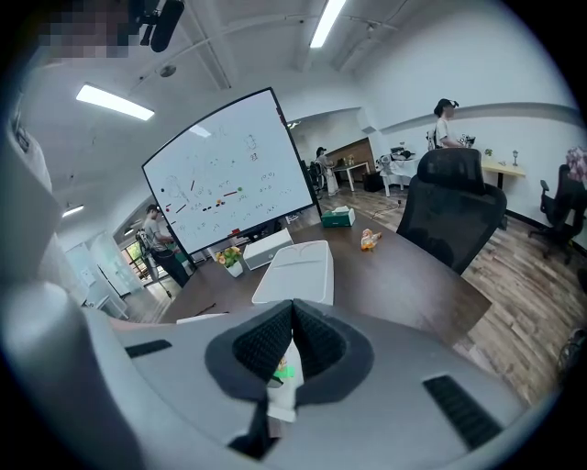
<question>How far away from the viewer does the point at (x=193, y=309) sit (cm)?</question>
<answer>49.1 cm</answer>
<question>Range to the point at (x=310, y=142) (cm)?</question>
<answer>397.7 cm</answer>
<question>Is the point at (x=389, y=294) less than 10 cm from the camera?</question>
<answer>no</answer>
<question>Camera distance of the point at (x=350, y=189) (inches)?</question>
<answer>146.7 in</answer>
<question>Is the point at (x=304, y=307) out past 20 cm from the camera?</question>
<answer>no</answer>
